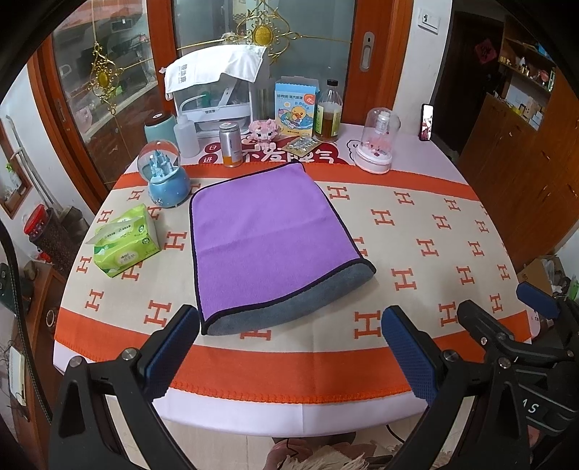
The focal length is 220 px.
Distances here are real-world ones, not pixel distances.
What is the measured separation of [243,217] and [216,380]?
0.301 metres

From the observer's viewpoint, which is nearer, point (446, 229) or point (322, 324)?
point (322, 324)

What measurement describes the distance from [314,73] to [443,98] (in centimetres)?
292.0

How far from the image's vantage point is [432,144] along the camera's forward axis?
719 millimetres

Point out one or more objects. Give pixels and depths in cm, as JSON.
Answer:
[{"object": "tissue pack", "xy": [125, 240], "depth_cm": 32.9}, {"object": "purple towel", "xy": [268, 239], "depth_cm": 40.7}, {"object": "table", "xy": [434, 231], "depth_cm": 43.9}]

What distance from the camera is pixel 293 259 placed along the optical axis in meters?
0.385

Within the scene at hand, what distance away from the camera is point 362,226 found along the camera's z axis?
1.430 feet

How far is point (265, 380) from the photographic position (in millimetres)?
272

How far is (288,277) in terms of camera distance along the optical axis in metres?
0.364

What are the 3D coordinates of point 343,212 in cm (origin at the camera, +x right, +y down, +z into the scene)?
(11.8, -6.9, 45.8)

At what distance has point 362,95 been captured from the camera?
65.2cm

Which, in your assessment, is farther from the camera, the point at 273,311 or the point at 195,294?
the point at 195,294

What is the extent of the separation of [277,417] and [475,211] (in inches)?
28.35

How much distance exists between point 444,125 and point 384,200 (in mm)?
3129

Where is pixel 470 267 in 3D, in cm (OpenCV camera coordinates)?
(41.7, 5.1, 38.3)

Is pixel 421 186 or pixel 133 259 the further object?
pixel 421 186

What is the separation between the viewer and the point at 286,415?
24.2 cm

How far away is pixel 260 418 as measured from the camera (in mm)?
238
